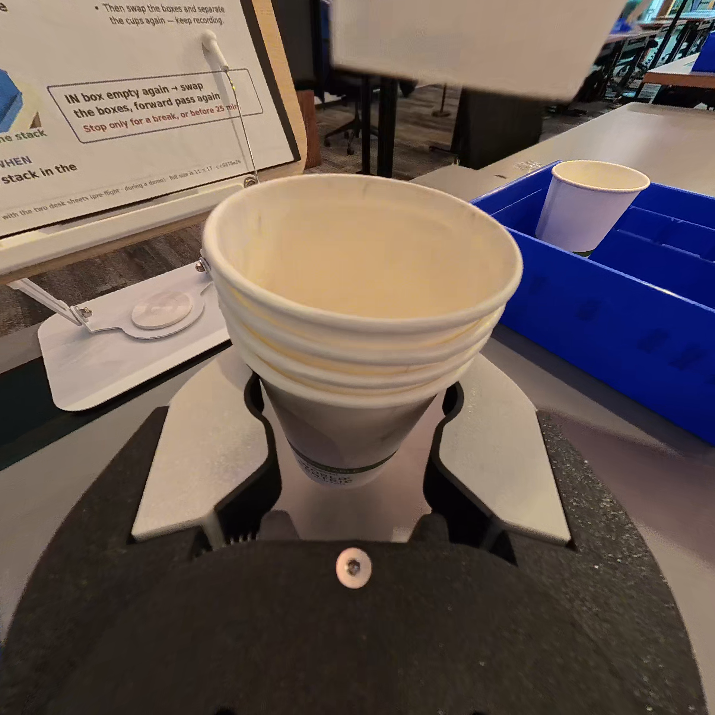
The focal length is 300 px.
**How much farther from the viewer is pixel 534,261 than pixel 231,271? Roughly is fine. Reply in plain English.**
Depth difference is 19 centimeters.

**How much farther from the viewer is pixel 0,253 than pixel 258,306? Roughly is fine. Reply in plain English.**
Depth difference is 10 centimeters.

**How far is pixel 258,306 away from pixel 231,271? Roughly is fine. Reply in plain English.**
It's about 1 centimeter.

**For this image, determine the depth of pixel 553,402. Roughly is fine. Reply in plain English.**
The camera is 27 centimeters from pixel 553,402.

**Depth estimate for pixel 564,278, please. Roughly is fine. Reply in plain English.**
It's about 25 centimeters away.

**Tell me how far into the scene pixel 619,389 sits, measured from the camera. Roughly is fine. Reply in plain English.**
Somewhere near 27 centimeters.

